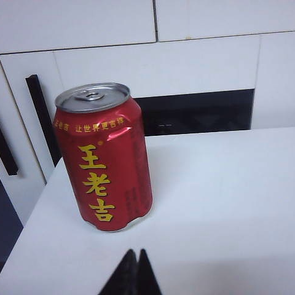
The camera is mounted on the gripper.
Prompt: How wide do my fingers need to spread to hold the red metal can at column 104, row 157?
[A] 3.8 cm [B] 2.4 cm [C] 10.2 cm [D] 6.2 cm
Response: D

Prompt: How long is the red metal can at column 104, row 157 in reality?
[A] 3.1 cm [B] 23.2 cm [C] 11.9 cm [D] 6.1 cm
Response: C

